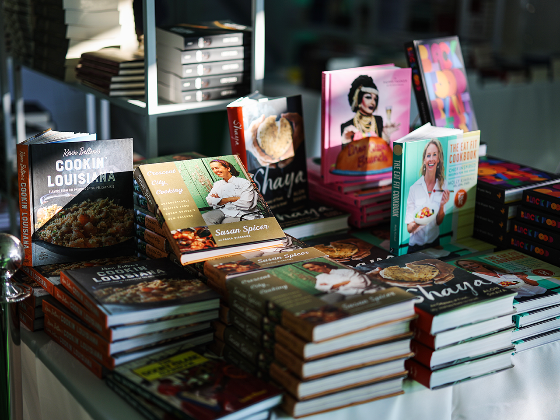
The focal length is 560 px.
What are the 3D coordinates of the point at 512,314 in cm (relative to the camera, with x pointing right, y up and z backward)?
(47, -21, -114)

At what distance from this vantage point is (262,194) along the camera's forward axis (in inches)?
61.6

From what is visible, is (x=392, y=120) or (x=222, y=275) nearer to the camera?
(x=222, y=275)

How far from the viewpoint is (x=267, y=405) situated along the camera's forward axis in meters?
0.90

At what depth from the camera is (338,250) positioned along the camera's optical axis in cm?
144

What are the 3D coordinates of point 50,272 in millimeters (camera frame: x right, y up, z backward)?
(-505, -137, -1224)

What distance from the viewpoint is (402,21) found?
532 cm

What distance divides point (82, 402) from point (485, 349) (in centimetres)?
75

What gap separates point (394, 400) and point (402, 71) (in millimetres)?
1028

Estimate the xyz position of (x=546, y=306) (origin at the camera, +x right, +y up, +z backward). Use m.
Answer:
(0.58, -0.21, -1.23)

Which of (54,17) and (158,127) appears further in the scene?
(158,127)

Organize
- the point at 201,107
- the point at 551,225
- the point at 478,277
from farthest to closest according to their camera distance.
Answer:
the point at 201,107 → the point at 551,225 → the point at 478,277

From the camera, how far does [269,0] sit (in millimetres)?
6210

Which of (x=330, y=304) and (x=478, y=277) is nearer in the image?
(x=330, y=304)

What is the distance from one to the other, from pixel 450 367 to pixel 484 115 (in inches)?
128

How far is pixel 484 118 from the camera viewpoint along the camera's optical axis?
3.96m

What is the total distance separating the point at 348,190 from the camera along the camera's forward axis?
165 centimetres

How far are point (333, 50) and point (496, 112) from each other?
178 cm

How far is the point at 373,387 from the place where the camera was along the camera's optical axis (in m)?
0.98

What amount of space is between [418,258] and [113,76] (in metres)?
1.04

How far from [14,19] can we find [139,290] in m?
1.71

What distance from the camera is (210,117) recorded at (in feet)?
16.4

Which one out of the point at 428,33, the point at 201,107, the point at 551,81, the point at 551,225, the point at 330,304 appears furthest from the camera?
the point at 428,33
